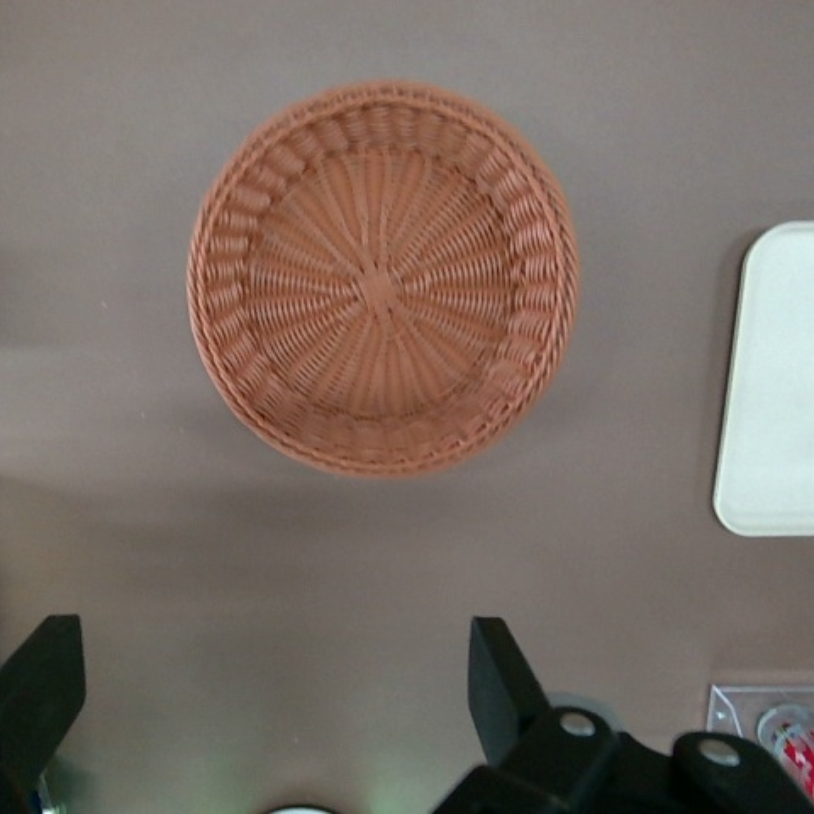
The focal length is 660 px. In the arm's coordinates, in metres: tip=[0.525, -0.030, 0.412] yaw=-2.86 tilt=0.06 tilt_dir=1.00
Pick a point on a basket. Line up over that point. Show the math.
Basket: at (384, 275)
Spot straight below the gripper: (334, 380)
Gap right in the picture ≈ 0.041 m
Gap up in the picture ≈ 0.086 m
Picture right, in the arm's axes = (cos(yaw), sin(yaw)) = (cos(-2.86), sin(-2.86)) = (-0.961, -0.278)
Picture up, in the arm's axes = (-sin(yaw), cos(yaw)) = (0.278, -0.961)
Move = gap right * picture right + gap up * picture up = 0.041 * (-0.961, -0.278) + 0.086 * (0.278, -0.961) = (-0.015, -0.094) m
New position = tip + move = (0.525, -0.030) + (-0.015, -0.094) = (0.510, -0.124) m
Distance to move = sqrt((-0.015)^2 + (-0.094)^2) = 0.095 m
Lined up before moving (within 0.02 m)? 0.095 >= 0.02, so no
